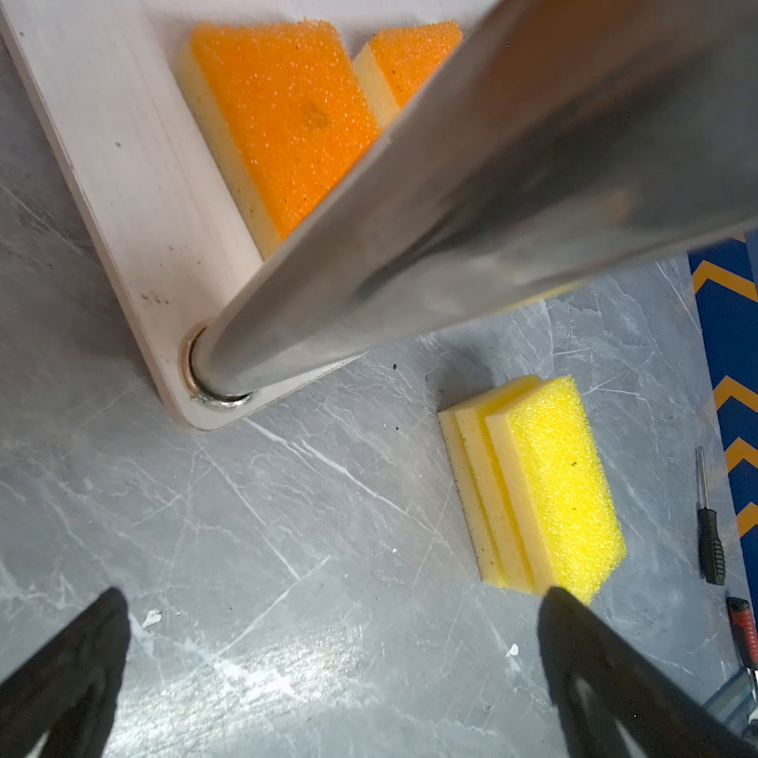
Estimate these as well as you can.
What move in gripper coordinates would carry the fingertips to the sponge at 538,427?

12.0 cm to the right, 5.4 cm down, 15.0 cm forward.

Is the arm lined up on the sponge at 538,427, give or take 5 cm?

No.

